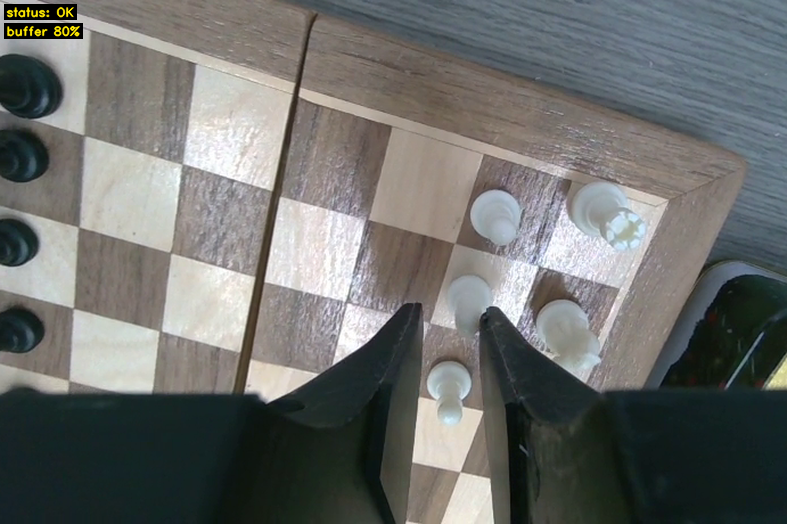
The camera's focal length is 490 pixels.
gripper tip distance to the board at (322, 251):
4.8 centimetres
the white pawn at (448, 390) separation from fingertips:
3.7 centimetres
